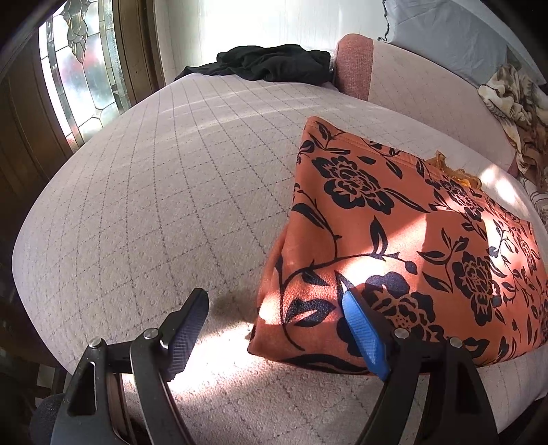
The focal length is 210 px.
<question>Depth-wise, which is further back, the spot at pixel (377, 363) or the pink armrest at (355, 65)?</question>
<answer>pink armrest at (355, 65)</answer>
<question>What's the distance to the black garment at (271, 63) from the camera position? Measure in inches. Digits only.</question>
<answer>15.2</answer>
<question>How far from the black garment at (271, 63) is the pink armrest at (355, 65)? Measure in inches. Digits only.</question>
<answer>9.5</answer>
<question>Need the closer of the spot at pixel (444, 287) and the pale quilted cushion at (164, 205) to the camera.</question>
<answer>spot at pixel (444, 287)</answer>
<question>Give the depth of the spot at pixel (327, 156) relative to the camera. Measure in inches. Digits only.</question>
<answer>7.6</answer>
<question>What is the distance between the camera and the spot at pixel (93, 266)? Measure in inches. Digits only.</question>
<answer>5.2</answer>
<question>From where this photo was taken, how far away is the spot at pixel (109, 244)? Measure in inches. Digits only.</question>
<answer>5.7</answer>
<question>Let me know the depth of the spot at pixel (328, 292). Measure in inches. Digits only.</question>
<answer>4.3</answer>
